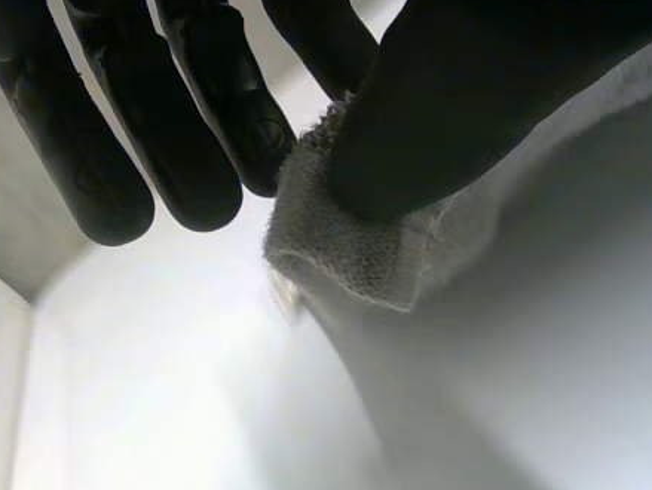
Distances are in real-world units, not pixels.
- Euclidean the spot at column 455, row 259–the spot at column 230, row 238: 242mm
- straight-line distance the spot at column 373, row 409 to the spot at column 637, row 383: 115mm
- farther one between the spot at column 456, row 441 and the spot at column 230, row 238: the spot at column 230, row 238
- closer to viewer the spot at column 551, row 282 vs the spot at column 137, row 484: the spot at column 551, row 282
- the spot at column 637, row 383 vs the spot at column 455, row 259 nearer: the spot at column 637, row 383
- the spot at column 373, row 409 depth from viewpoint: 290mm
